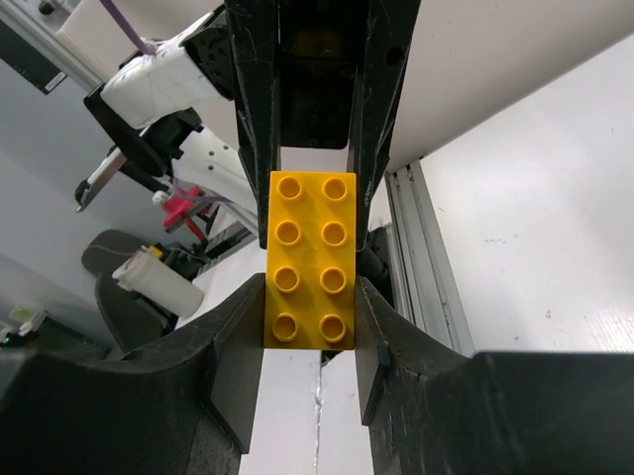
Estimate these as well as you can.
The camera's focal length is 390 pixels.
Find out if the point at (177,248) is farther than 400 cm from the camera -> No.
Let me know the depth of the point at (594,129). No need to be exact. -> 51 cm, roughly.
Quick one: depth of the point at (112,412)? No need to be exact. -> It's roughly 5 cm from the lens.
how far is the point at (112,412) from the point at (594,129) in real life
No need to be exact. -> Best guess: 62 cm.
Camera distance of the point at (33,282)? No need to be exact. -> That's 235 cm.
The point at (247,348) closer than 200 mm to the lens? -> Yes.
